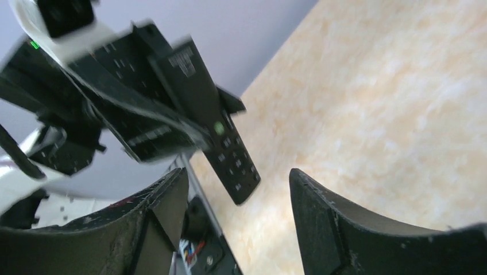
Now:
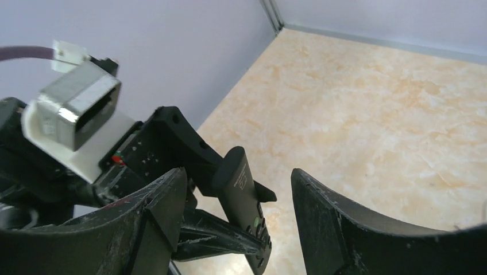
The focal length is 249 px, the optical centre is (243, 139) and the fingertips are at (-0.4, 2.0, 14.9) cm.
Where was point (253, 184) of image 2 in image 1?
[215, 90]
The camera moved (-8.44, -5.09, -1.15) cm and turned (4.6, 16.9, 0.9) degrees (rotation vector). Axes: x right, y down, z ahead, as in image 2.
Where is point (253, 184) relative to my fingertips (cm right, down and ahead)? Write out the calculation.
Same point in image 1: (215, 90)
Lens distortion: small
With the camera's turn undone = (215, 90) rotated by (-4.6, -16.9, -0.9) degrees = (136, 109)
Parallax in x = 136 - 253 = -117 px
Pixels from centre = 136 - 243 = -107 px
Depth = (focal length * move right - pixels from centre * move ahead) / parallax = (249 * (-8.44) - (-107) * (-1.15)) / (-117) = (-2101.56 - 123.05) / (-117) = -2224.61 / (-117) = 19.0 cm
Right of the camera = (x - centre x) * depth / focal length = (253 - 243) * 19.0 / 249 = 0.8 cm
Down from the camera = (y - centre y) * depth / focal length = (184 - 139) * 19.0 / 249 = 3.4 cm
Offset = (right, down, depth) - fingertips = (0.8, 3.4, 19.0) - (-0.4, 2.0, 14.9) = (1.2, 1.4, 4.1) cm
If I closed now, would that point be between the fingertips? no
